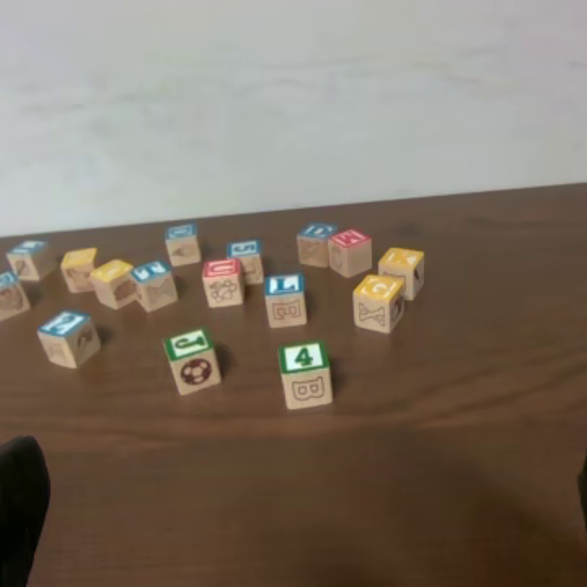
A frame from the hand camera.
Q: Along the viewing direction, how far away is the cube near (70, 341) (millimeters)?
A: I'd estimate 391 millimeters.
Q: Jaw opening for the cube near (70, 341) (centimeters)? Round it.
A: I'd say 4 centimeters.
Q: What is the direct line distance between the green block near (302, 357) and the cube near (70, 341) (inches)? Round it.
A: The distance is about 7 inches.
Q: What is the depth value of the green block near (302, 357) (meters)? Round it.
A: 0.33 meters or so.
